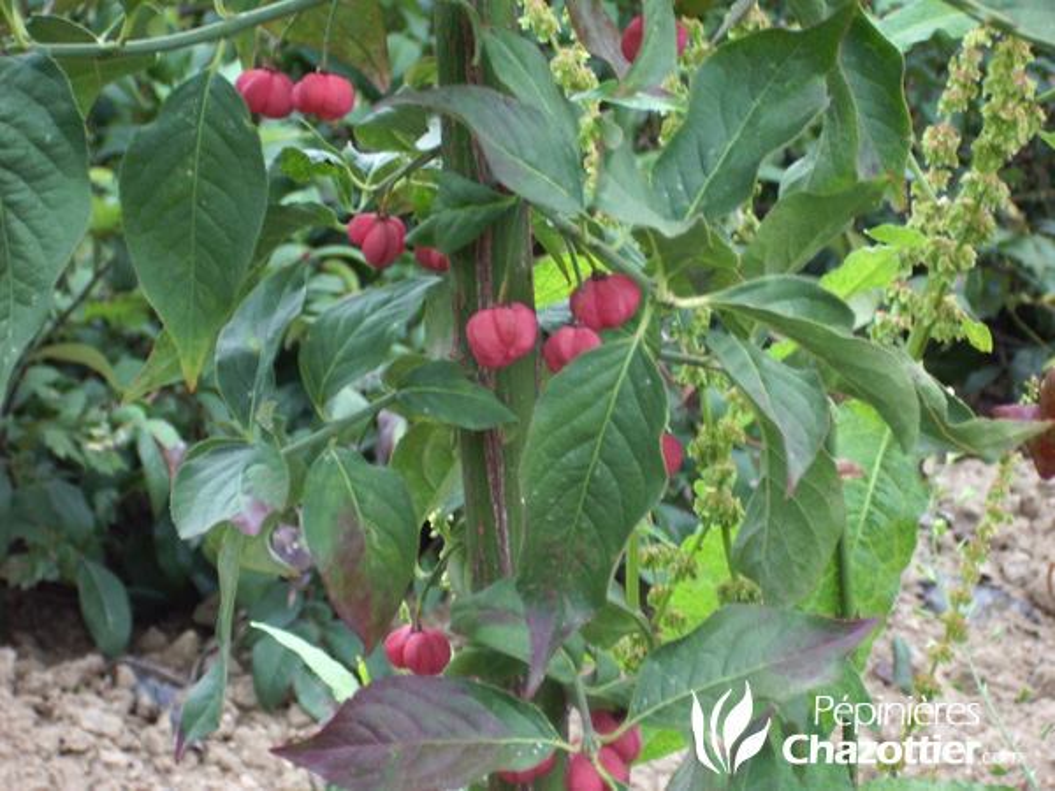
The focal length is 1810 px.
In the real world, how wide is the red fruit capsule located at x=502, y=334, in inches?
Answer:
0.6 inches
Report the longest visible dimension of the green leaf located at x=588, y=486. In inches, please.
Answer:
3.0 inches
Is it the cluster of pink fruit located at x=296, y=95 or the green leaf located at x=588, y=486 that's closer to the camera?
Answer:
the green leaf
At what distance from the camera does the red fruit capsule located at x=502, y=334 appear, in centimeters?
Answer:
39.5 centimeters
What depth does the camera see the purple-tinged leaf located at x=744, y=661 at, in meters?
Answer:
0.405 meters
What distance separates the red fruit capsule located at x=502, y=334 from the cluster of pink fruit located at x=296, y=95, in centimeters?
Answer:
8.1 centimeters
